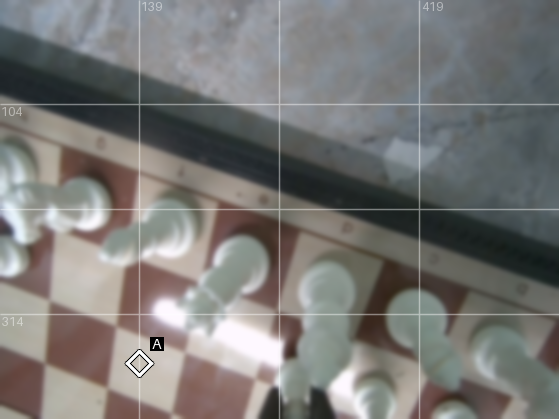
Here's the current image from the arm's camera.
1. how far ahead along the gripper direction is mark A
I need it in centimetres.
2.7 cm
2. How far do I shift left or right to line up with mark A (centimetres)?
Left 6.5 cm
